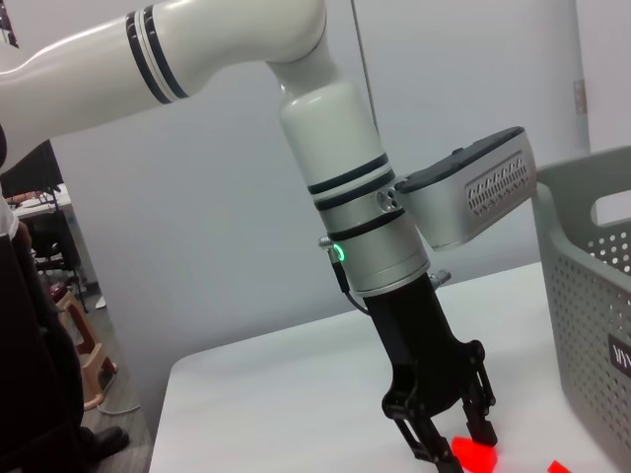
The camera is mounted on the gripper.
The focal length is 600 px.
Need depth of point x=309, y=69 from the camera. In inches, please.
The depth is 15.5 in.
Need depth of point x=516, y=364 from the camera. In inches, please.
The depth is 22.7 in.
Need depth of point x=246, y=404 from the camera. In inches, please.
The depth is 24.4 in.
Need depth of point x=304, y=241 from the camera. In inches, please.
The depth is 31.4 in.
